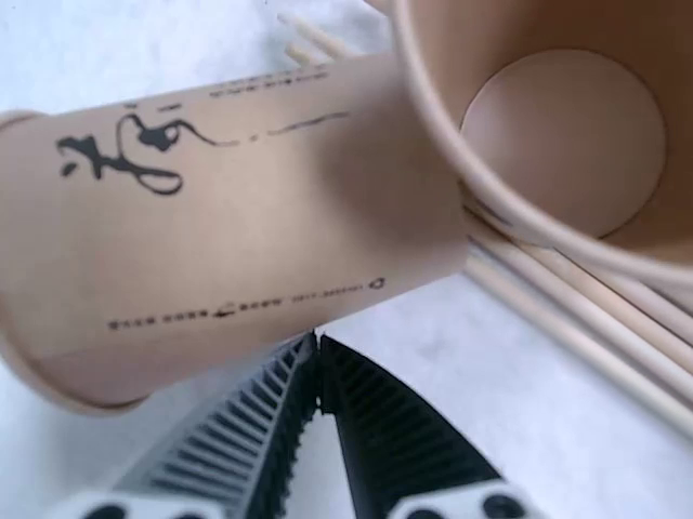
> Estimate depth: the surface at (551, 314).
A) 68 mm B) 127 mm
B)
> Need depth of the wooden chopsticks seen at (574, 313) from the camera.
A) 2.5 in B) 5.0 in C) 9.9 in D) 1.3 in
B)
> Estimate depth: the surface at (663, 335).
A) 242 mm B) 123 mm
B)
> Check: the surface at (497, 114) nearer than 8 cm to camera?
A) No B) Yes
A)
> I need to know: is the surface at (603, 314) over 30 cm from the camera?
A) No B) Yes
A)
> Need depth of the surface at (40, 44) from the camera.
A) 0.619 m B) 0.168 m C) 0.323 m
B)
